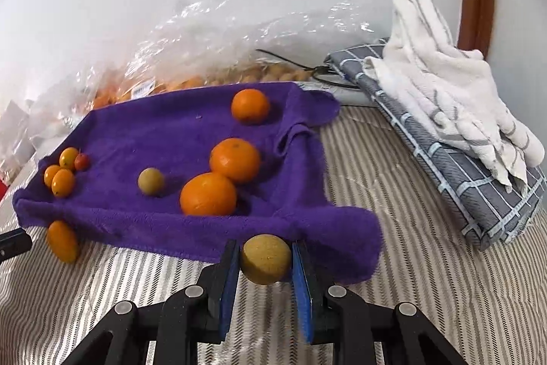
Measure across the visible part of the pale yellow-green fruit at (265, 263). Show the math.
Physical size ~ 2.6 cm
Edge pixels: (263, 285), (268, 234)
Size in pixels = sqrt((268 - 263)**2 + (285 - 234)**2) = 51 px
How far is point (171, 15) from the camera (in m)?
0.324
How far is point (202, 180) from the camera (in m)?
0.160
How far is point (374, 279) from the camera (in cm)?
13.2
